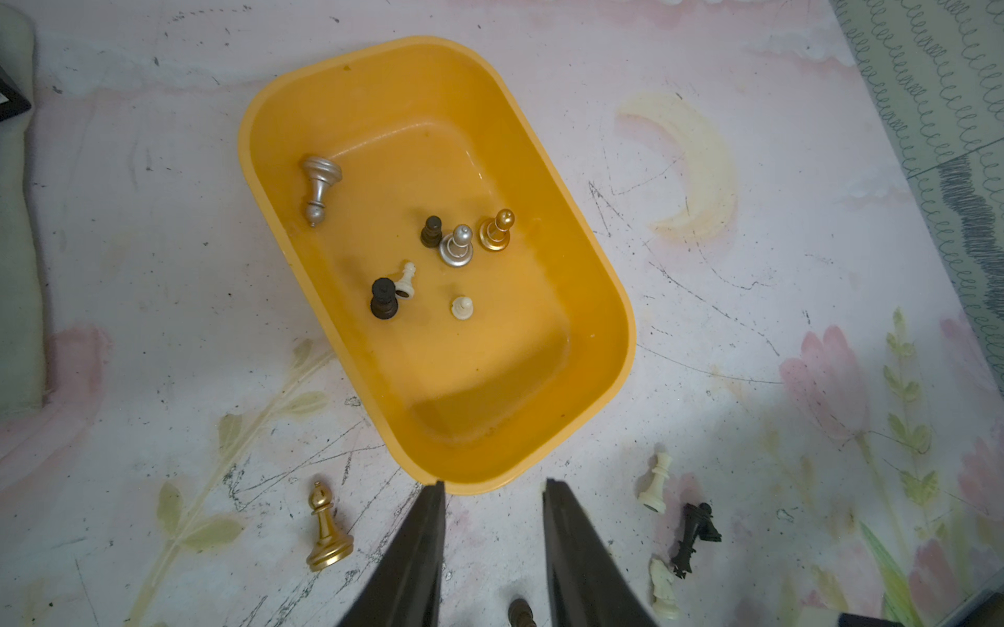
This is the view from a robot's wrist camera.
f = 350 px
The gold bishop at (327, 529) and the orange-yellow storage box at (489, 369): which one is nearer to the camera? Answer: gold bishop
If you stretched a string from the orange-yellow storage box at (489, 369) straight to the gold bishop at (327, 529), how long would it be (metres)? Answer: 0.133
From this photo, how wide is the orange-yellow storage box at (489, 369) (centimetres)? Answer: 16.2
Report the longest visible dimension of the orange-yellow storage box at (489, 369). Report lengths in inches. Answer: 9.6
